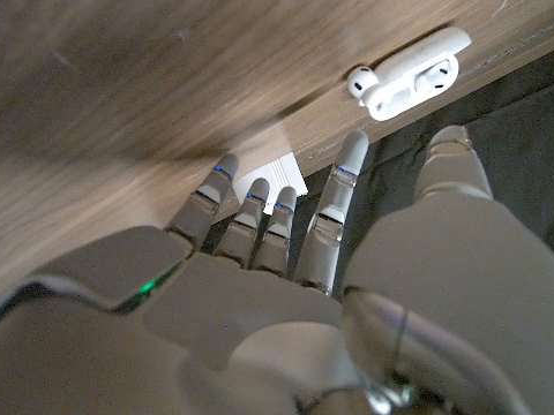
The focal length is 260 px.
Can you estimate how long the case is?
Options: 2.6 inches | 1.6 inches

2.6 inches

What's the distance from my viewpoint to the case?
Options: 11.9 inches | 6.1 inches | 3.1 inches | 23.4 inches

6.1 inches

